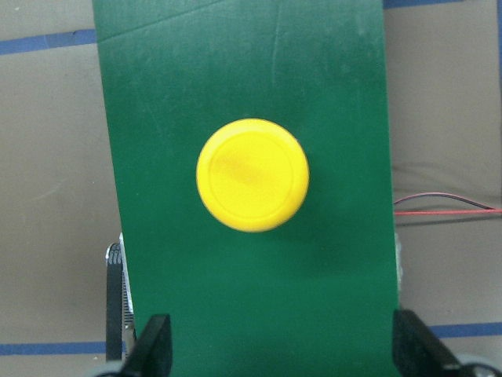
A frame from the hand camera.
How does the arm need to move the fingertips, in the gripper frame, to reach the yellow button? A rough figure will do. left by 1 centimetre, then up by 7 centimetres, then back by 0 centimetres
